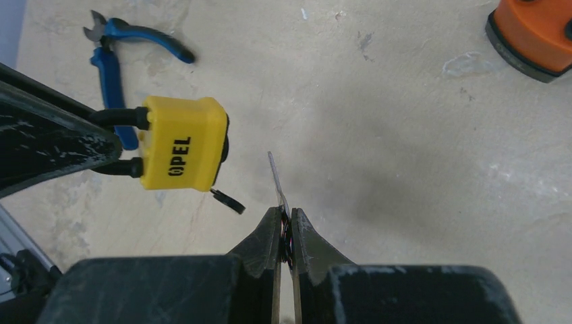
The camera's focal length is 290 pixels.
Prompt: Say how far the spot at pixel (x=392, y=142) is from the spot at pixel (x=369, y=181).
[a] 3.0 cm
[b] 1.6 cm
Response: a

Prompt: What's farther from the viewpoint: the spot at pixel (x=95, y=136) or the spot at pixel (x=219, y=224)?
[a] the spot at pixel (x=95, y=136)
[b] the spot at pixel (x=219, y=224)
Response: b

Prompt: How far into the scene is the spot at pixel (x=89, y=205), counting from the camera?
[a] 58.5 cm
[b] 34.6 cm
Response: b

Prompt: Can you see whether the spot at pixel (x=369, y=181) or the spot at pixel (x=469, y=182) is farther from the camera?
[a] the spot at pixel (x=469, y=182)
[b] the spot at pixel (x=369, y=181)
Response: b

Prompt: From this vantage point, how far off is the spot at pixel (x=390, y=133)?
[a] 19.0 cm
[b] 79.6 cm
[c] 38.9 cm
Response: a

